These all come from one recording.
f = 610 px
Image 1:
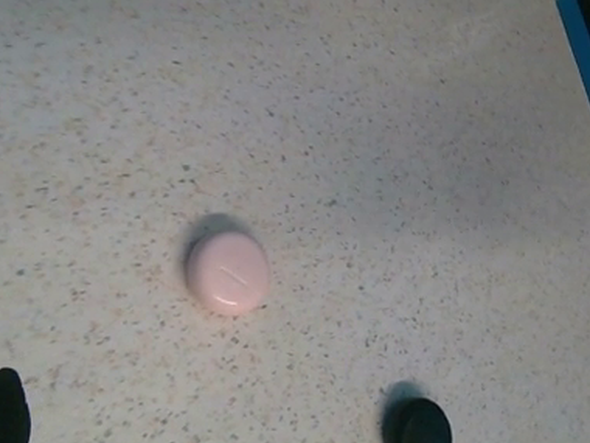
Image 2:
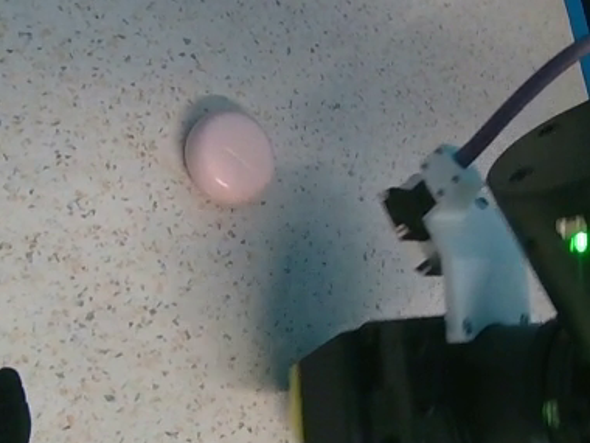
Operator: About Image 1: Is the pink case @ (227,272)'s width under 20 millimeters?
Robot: No
